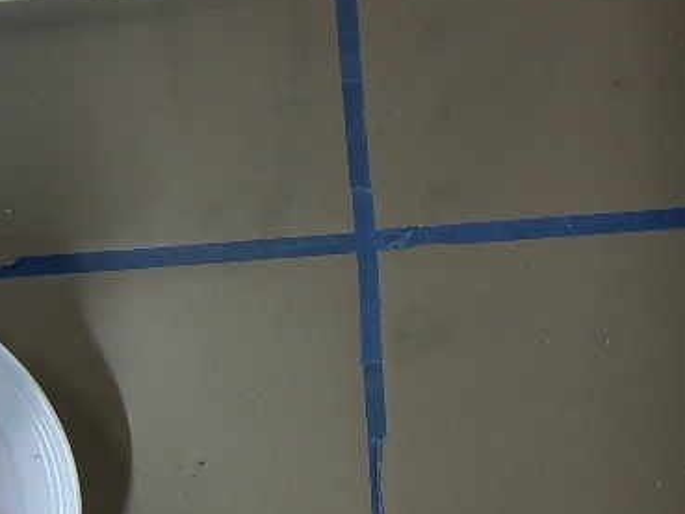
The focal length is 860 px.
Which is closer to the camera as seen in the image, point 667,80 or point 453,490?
point 667,80

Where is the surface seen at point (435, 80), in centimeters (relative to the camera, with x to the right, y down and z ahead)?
(4.4, -8.4, 42.0)

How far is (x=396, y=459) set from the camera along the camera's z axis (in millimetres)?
445

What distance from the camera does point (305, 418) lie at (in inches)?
17.46

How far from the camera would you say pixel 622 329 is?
1.421 ft

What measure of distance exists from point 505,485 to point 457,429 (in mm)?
40

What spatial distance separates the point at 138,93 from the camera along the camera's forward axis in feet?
1.393

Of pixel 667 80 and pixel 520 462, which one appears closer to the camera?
pixel 667 80

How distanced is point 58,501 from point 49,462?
2.1 centimetres

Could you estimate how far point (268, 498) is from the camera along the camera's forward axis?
0.450 meters

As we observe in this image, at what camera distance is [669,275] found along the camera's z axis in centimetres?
42.9

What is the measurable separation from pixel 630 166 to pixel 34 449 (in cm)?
32.0

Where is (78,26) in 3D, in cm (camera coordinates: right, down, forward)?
(-12.5, -10.9, 42.1)

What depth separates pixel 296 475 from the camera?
1.469ft

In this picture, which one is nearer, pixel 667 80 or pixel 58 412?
pixel 667 80

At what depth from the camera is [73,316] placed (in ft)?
1.443

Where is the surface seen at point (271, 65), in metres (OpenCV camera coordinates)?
(-0.034, -0.091, 0.421)

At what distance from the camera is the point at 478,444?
0.443m

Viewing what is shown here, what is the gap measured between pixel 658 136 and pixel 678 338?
101mm

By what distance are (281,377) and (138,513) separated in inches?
4.28

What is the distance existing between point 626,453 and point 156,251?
0.262 metres
